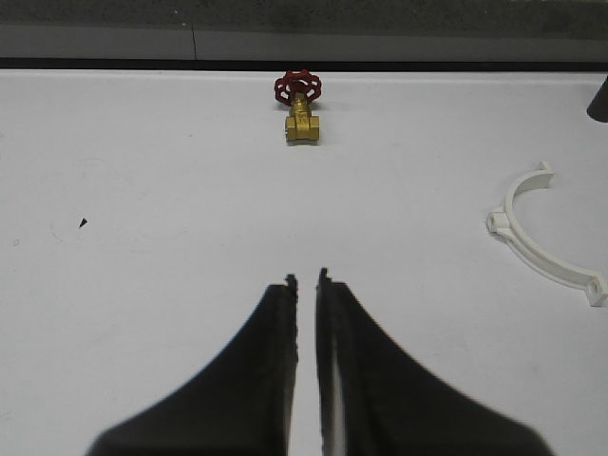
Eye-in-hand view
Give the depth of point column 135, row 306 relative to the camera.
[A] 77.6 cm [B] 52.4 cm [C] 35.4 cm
[C]
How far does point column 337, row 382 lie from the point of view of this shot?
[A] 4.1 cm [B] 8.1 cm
[B]
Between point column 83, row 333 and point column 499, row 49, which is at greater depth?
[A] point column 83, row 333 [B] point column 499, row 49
[B]
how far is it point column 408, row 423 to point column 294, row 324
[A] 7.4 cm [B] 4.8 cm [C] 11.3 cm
[B]
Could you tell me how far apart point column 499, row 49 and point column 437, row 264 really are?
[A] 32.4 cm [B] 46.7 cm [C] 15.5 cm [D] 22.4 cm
[A]
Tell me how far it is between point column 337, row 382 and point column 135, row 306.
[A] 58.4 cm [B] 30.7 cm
[B]
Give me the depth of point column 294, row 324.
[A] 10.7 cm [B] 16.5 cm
[A]
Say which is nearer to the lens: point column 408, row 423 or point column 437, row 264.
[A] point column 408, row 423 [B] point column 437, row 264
[A]
